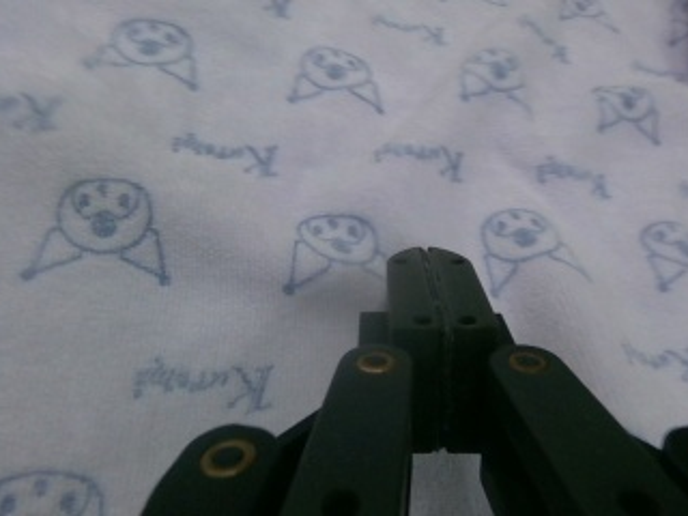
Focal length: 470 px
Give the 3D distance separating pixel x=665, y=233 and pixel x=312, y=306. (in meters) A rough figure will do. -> Roughly 0.13 m in a straight line.
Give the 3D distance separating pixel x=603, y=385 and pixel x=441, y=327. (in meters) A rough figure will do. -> Roughly 0.07 m in a straight line.
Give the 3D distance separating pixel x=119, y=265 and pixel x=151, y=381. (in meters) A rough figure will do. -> Roughly 0.03 m in a straight line.
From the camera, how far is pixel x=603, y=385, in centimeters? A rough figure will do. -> That's 12 cm.
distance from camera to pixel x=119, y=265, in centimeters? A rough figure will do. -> Somewhere near 12 cm.
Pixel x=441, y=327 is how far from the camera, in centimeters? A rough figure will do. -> I'd say 8 cm.
